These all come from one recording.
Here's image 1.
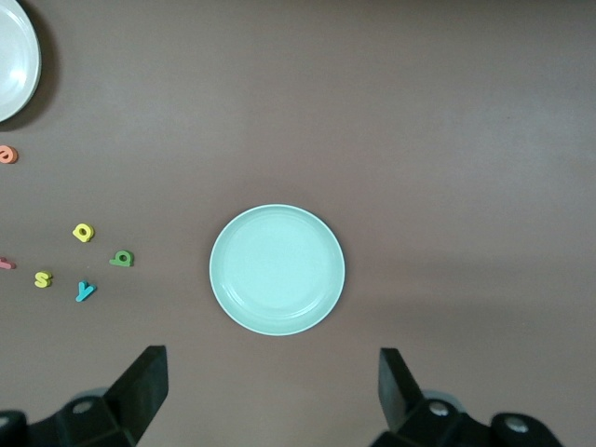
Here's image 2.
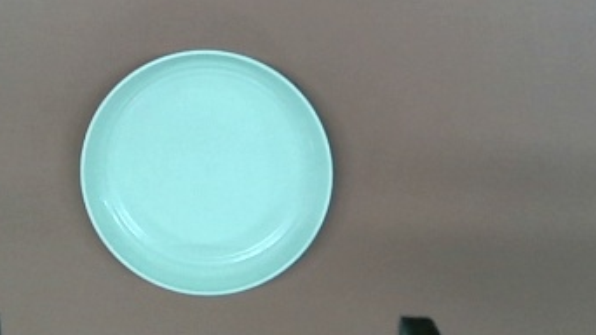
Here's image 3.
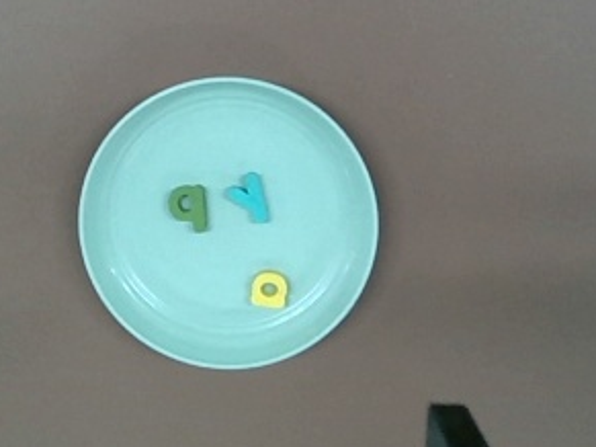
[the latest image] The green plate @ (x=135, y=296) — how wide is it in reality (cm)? 20.1 cm
